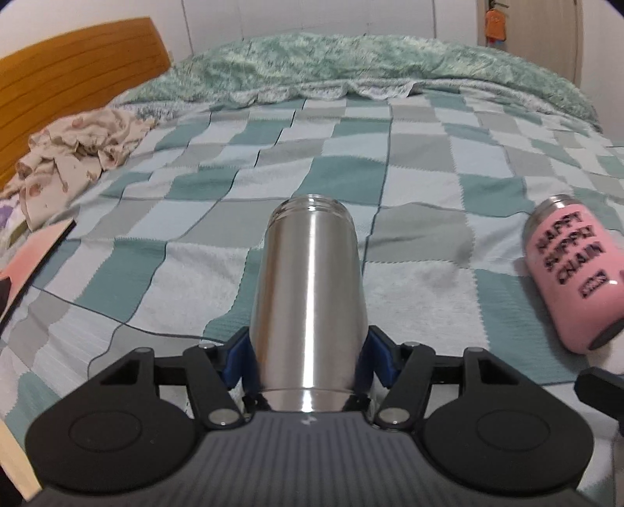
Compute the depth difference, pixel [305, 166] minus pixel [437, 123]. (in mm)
-91 millimeters.

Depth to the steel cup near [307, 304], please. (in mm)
123 millimeters.

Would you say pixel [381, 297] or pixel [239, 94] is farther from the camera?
Pixel [239, 94].

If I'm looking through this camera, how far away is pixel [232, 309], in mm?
214 millimeters.

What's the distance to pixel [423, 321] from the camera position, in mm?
189 millimeters.

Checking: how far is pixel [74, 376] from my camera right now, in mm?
167 millimeters.

